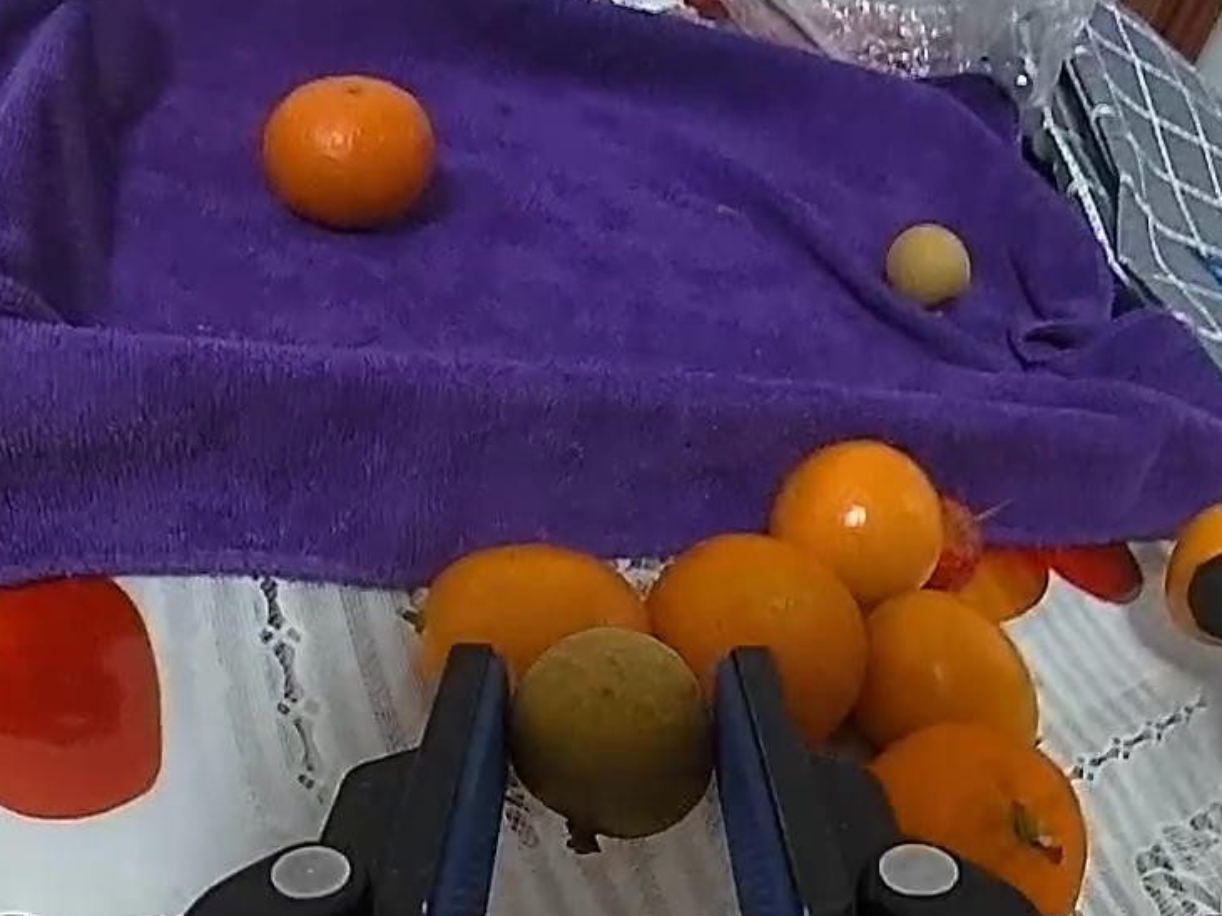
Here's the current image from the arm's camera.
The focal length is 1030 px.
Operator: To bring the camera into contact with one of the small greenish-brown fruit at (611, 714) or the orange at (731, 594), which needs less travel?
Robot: the small greenish-brown fruit
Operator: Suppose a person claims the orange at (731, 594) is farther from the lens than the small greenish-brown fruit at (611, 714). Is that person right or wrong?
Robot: right
